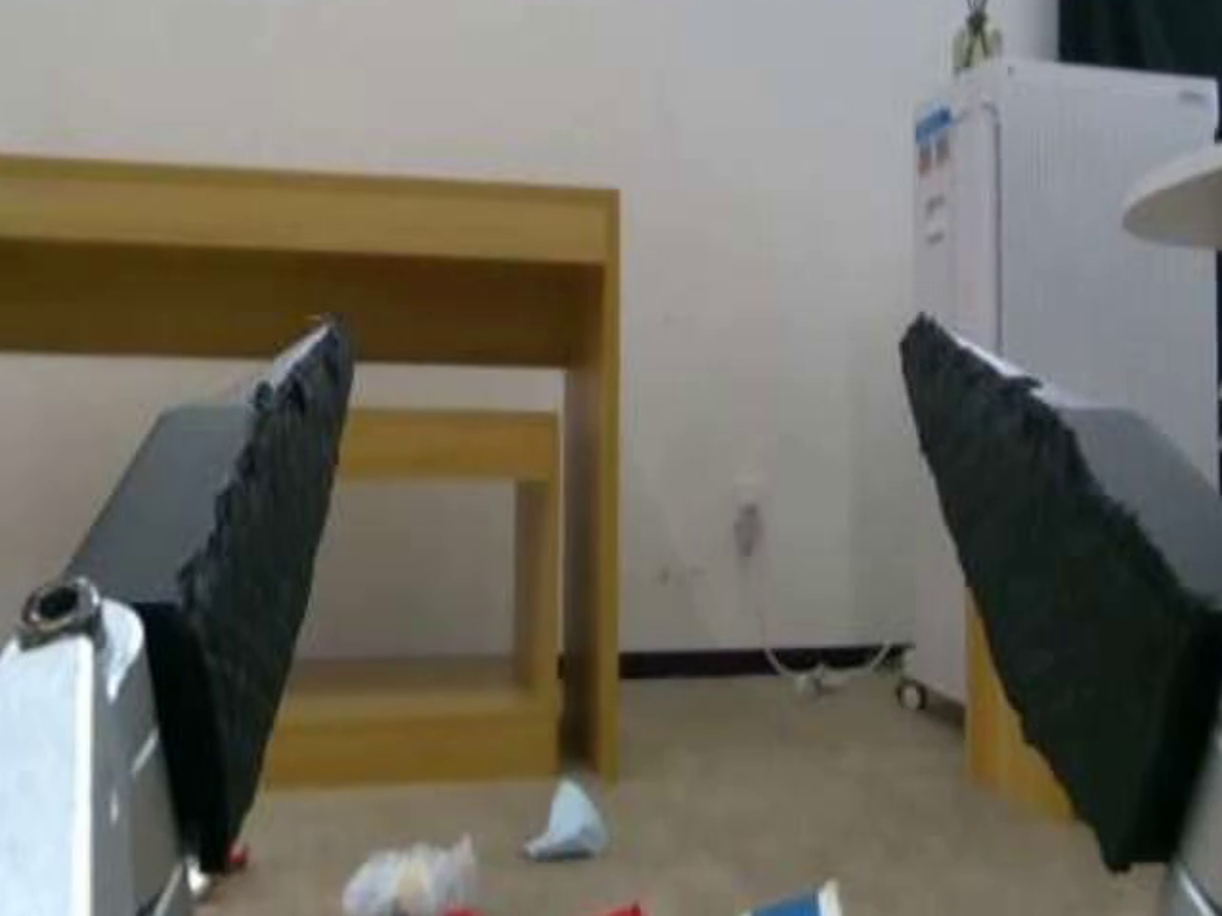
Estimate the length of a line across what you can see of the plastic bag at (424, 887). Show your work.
Real size ≈ 15.5 cm
Edge pixels: (343, 901), (475, 879)
Size in pixels = √((475 - 343)² + (901 - 879)²) = 134 px
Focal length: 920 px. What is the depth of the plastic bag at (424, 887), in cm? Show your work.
Distance = focal length · real size / size in pixels = 920 · 15.5 / 134 = 106.4 cm
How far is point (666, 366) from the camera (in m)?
2.272
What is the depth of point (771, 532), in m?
2.302
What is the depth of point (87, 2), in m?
2.060
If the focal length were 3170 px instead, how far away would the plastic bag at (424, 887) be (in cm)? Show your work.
Distance = focal length · real size / size in pixels = 3170 · 15.5 / 134 = 366.7 cm
